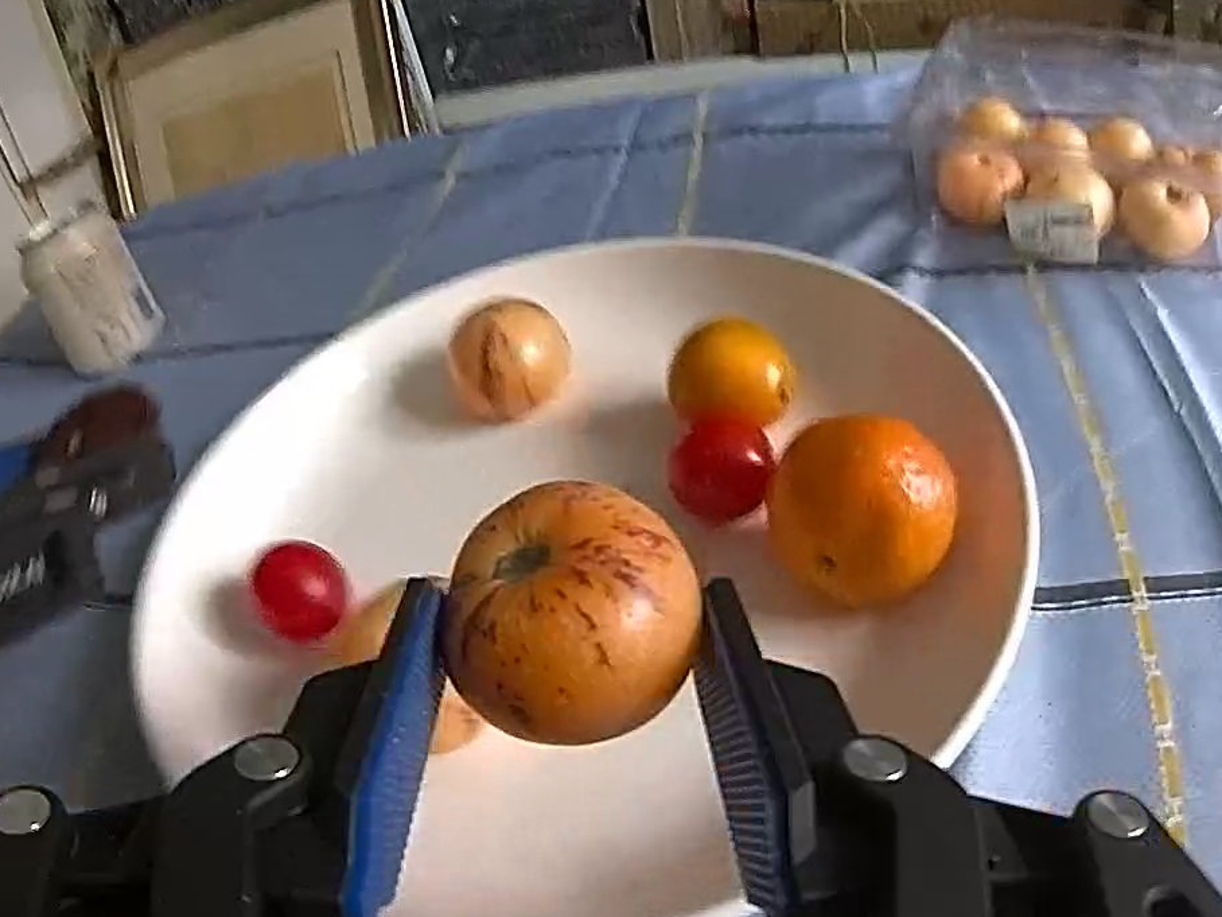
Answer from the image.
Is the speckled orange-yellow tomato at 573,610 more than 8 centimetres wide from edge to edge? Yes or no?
No
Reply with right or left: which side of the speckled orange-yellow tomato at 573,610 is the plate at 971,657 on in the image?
Right
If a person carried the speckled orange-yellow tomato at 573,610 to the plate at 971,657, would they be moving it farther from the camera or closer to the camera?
Farther
